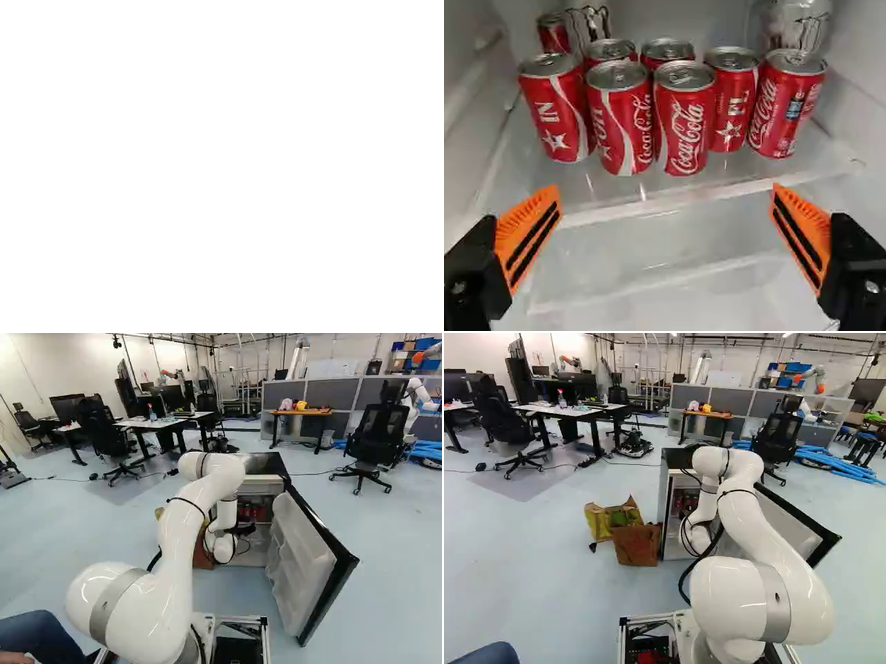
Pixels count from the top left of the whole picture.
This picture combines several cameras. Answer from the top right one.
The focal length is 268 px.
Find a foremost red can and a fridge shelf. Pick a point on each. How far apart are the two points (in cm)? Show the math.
Foremost red can: pixel (685, 121), depth ≈ 22.5 cm
Fridge shelf: pixel (665, 200), depth ≈ 25.3 cm
Gap across the image ≈ 7.6 cm
Depth gap = 25.3 − 22.5 = 2.8 cm
Distance = √(gap across the image² + depth gap²) = √(7.6² + 2.8²) = 8.1 cm
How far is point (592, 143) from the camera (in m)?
0.29
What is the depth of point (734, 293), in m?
0.51
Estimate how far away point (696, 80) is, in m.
0.22
